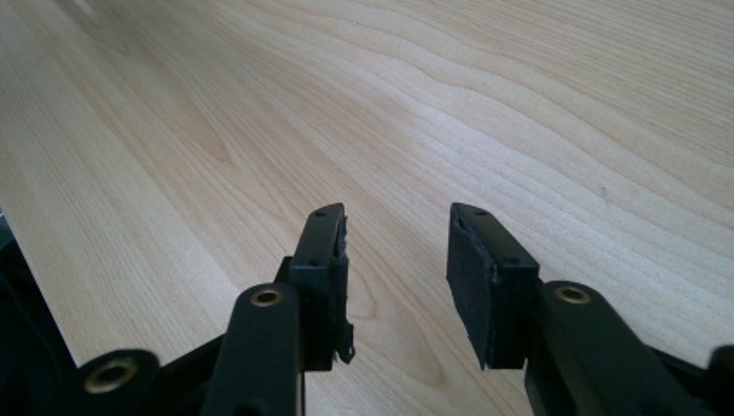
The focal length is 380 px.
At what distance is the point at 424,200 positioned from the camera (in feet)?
0.57

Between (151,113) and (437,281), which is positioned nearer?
(437,281)

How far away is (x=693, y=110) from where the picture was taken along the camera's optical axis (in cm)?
16.4

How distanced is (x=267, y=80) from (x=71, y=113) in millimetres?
145

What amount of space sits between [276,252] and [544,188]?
126mm

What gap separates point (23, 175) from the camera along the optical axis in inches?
9.49

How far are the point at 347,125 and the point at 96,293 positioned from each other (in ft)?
0.51

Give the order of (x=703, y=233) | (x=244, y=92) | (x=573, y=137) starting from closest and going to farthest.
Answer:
(x=703, y=233), (x=573, y=137), (x=244, y=92)

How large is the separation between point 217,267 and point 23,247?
0.430 ft

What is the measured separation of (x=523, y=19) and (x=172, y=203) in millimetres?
216

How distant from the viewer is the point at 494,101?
18.7cm

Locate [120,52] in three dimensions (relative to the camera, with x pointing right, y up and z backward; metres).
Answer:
(-0.178, 0.112, -0.270)

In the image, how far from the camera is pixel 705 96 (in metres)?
0.17

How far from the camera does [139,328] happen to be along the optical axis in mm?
179

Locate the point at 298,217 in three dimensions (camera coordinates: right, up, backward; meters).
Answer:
(-0.033, -0.005, -0.185)

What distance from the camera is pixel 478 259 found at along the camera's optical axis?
77mm

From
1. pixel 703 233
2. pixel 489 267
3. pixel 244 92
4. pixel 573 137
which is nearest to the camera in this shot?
pixel 489 267

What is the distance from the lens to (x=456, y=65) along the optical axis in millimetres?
201

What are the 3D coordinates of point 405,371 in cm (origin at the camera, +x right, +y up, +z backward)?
(1.5, -6.4, -14.7)

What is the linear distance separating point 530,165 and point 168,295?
0.18 m

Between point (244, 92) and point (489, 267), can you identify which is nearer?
point (489, 267)

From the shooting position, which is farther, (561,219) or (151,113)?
(151,113)

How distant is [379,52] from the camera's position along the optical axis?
216mm
